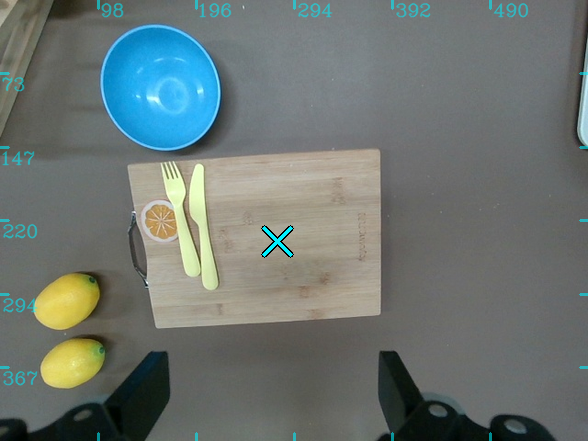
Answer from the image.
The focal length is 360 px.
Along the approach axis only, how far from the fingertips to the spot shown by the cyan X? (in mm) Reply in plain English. Counting only the direction the gripper points, the spot shown by the cyan X is ahead of the jaw tips by 323mm.
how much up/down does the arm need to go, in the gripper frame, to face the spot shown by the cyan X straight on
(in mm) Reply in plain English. Aligning the fingers with the spot shown by the cyan X, as seen in the wrist camera, takes a vertical move of 11mm up.
